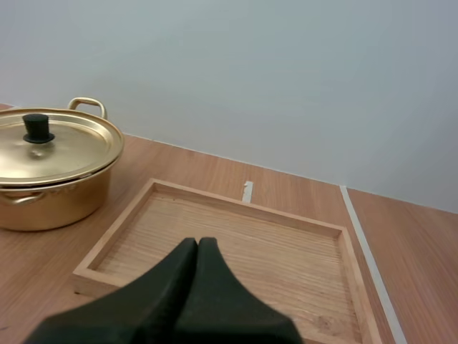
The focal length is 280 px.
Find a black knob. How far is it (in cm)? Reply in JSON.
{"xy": [37, 122], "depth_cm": 27.7}
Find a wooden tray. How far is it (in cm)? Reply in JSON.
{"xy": [295, 261], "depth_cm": 30.6}
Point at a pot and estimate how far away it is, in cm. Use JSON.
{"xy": [59, 154], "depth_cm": 28.0}
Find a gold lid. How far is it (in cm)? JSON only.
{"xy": [86, 142], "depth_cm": 31.5}
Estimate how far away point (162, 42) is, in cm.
41.9
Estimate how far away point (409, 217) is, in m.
0.45
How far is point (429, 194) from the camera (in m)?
0.47
